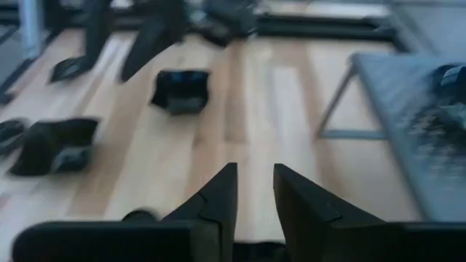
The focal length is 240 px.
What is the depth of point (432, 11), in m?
2.57
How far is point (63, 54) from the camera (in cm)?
47.2
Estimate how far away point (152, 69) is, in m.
0.45
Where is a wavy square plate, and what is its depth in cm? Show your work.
Position in the image: (180, 89)
Edge pixels: (154, 92), (207, 92)
Apparent size = 207 - 154 = 53 px
Real size: about 8.3 cm
Distance from the camera = focal length * real size / apparent size = 240 * 8.3 / 53 = 37.6 cm
